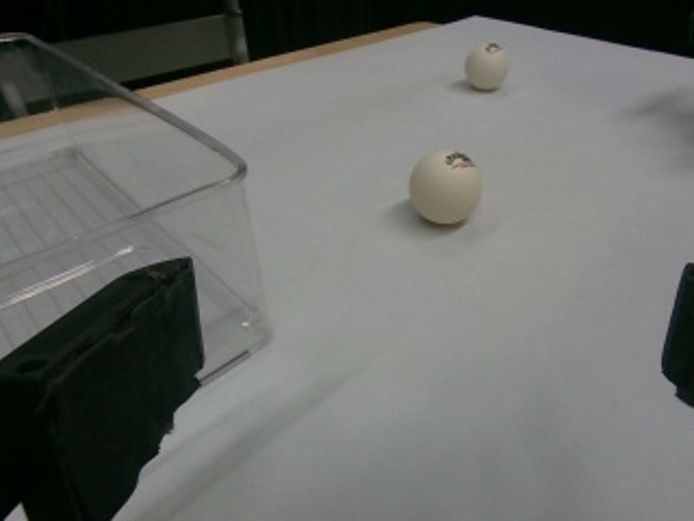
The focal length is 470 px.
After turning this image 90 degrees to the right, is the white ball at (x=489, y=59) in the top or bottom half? Bottom
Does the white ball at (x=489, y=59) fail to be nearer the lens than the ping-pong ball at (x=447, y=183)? Yes
